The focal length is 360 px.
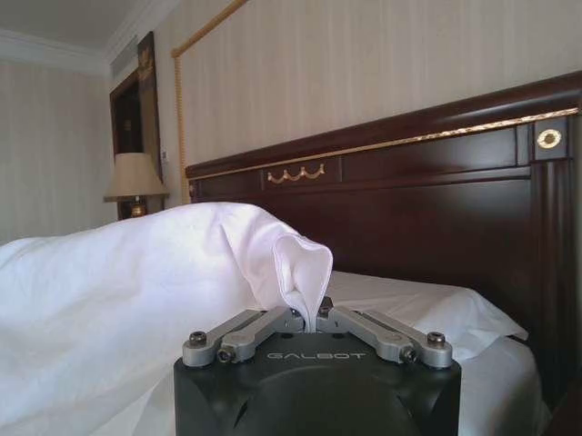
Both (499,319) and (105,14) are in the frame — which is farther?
(105,14)

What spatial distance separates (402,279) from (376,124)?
0.524 meters

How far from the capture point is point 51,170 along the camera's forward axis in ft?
10.574

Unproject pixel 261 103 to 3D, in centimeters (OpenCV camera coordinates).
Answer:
(-12.0, -57.1, 172.9)

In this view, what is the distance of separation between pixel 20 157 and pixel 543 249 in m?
3.736

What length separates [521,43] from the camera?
2.978ft

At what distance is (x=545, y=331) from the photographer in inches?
33.94

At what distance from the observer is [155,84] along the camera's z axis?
104.26 inches

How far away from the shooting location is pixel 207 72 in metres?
2.085

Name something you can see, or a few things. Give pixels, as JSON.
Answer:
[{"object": "white duvet", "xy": [305, 273]}]

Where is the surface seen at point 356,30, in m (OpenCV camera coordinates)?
(0.254, -0.691, 1.284)

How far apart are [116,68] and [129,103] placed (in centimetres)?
41.2

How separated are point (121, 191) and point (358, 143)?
1734 mm

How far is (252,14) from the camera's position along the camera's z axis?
1.739 m

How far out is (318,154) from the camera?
139.3 centimetres

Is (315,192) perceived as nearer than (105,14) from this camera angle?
Yes

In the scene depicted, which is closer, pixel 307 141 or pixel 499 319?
pixel 499 319

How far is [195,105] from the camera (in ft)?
7.275
